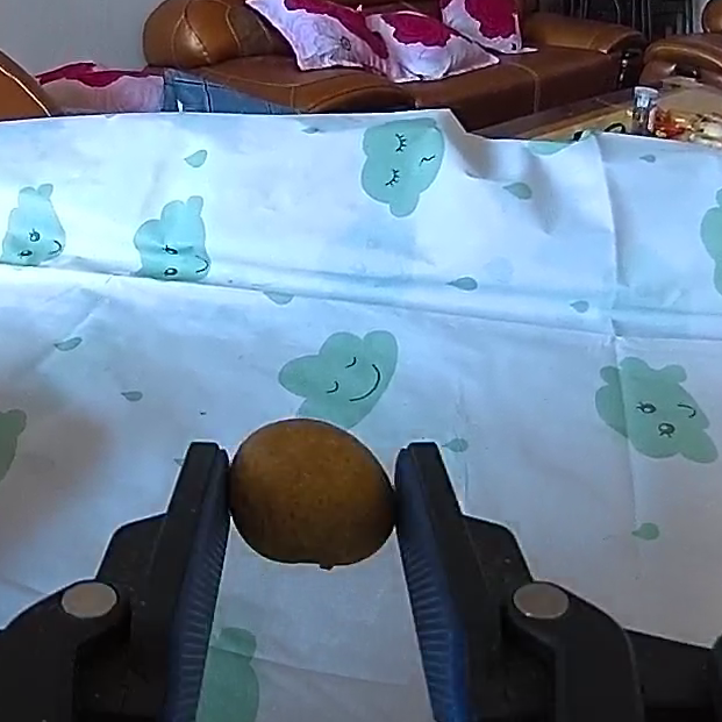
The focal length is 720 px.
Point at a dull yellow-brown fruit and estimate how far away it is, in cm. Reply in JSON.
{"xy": [313, 493], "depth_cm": 11.1}
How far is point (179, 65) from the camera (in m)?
2.355
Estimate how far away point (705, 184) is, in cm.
31.2
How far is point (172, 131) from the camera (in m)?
0.396
